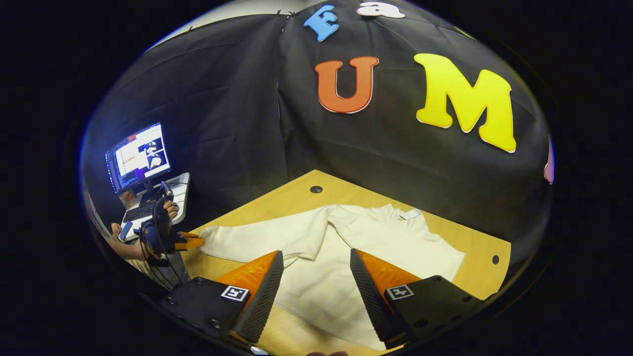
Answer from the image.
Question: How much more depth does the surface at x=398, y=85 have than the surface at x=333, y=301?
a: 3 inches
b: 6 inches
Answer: b

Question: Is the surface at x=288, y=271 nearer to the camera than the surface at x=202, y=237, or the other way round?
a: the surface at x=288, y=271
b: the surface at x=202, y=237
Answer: a

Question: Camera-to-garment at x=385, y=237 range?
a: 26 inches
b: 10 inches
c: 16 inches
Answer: c

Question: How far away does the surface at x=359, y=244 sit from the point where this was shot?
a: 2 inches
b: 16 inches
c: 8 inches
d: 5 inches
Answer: b

